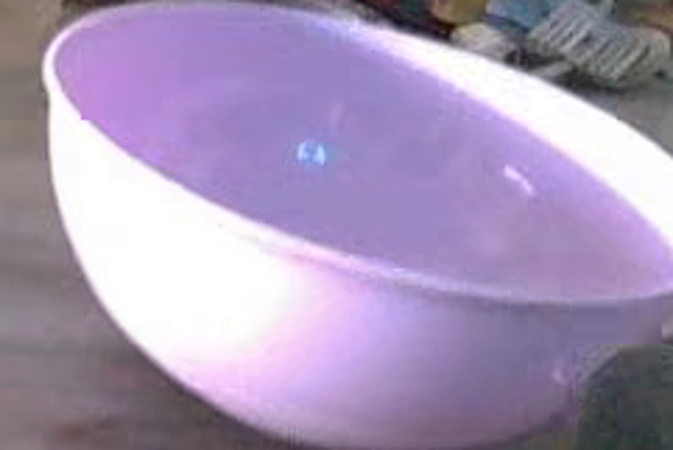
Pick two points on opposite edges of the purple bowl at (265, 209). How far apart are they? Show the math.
Physical span ≈ 11.2 cm
Endpoints: (47, 137), (646, 336)
Span in pixels = √((646 − 47)² + (336 − 137)²) = 631 px
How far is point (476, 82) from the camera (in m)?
0.283
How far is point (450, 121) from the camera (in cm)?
28.3
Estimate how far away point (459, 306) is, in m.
0.176
